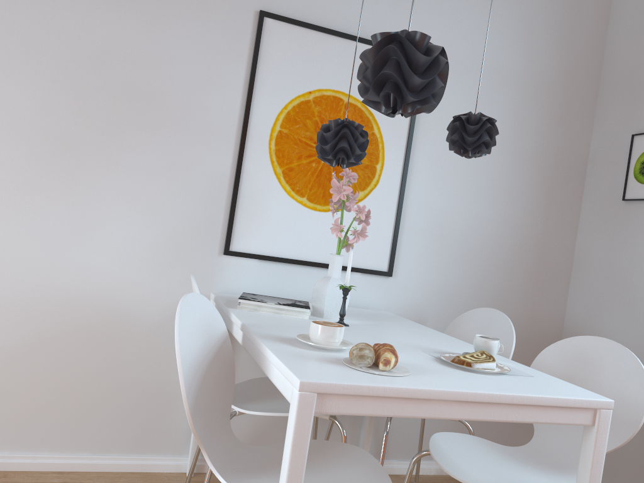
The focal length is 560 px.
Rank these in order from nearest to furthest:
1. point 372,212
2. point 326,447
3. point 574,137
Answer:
point 326,447 → point 372,212 → point 574,137

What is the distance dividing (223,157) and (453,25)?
1.29 meters

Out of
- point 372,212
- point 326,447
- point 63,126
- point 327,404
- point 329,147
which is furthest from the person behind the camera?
point 372,212

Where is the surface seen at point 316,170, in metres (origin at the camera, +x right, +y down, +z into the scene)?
(0.05, -0.29, 2.48)

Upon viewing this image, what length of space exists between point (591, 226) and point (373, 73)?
1.72m

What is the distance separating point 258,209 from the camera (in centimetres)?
241

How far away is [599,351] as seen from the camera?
6.21 ft

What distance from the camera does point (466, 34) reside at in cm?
269

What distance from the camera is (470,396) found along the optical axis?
1261mm

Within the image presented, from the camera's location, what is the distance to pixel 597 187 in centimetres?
287

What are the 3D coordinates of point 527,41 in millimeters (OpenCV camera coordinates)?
(1115, -975, 2800)

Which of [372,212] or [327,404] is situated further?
[372,212]

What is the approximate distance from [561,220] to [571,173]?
0.25m

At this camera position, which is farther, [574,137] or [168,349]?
[574,137]

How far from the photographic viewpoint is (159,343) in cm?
232

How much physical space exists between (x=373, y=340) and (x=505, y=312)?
53.4 inches

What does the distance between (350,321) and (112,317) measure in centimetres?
96

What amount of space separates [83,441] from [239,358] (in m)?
0.70

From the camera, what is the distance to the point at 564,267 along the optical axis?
2.93 m

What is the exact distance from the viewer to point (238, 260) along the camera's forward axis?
240cm

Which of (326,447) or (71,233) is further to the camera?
(71,233)

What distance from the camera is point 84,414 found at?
2.24 m

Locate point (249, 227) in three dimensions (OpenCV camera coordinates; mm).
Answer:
(-238, -34, 2402)
